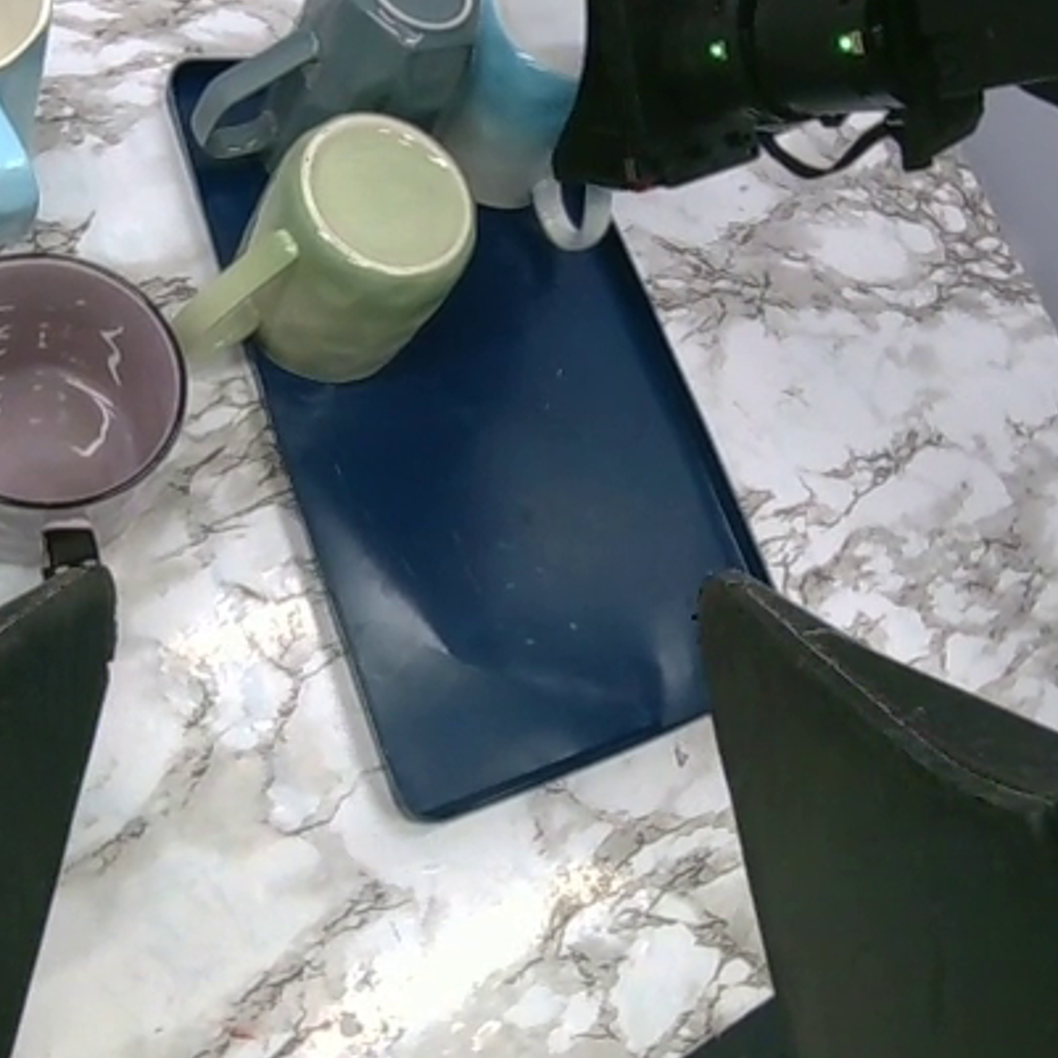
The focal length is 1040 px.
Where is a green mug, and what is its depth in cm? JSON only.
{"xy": [362, 236], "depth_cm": 39.1}
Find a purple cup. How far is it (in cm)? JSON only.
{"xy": [38, 368], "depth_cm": 38.2}
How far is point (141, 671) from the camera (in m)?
0.395
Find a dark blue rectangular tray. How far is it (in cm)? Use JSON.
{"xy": [521, 507], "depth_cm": 48.2}
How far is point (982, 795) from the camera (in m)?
0.072
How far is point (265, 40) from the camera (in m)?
0.517
